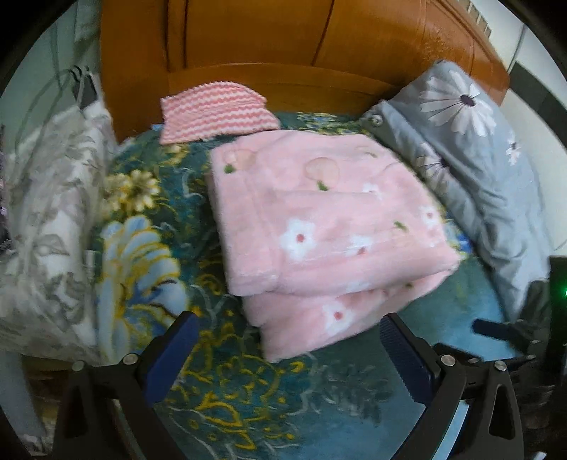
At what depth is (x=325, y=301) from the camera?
189mm

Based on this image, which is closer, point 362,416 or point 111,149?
point 362,416

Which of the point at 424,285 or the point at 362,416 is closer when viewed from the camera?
the point at 362,416

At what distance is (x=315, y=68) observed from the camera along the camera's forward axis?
0.36 m

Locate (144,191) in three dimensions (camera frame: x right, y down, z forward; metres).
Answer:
(-0.193, -0.075, 0.247)

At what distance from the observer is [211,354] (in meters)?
0.18

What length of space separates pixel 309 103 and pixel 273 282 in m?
0.47

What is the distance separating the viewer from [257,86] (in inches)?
14.21

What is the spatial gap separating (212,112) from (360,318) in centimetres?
38.9

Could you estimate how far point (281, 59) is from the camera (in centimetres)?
31.8

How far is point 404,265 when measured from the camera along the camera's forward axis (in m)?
0.20

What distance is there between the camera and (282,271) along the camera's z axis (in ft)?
0.51

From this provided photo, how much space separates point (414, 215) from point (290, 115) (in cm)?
35.1

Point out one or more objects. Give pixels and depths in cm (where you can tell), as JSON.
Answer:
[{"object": "orange wooden headboard", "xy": [283, 46]}, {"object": "teal floral bedspread", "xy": [149, 268], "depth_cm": 20.3}]

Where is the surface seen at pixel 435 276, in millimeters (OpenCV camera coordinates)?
(206, 42, 246)

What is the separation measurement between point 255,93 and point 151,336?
45.4 cm

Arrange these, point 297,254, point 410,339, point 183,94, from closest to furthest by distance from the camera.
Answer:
point 410,339 → point 297,254 → point 183,94

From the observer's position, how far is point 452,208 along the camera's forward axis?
362 millimetres
